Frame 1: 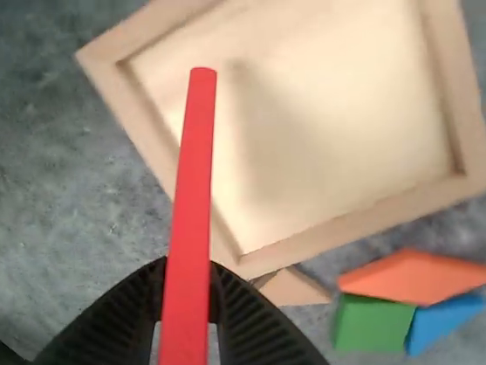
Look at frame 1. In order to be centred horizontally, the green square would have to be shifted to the left.
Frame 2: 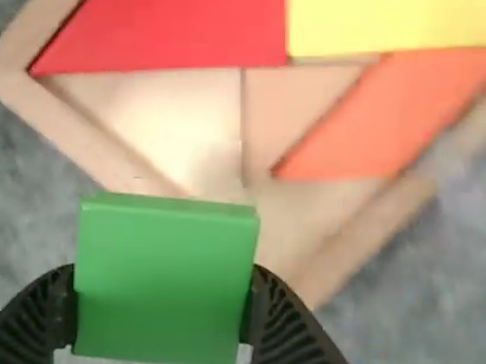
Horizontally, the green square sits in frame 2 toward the left.
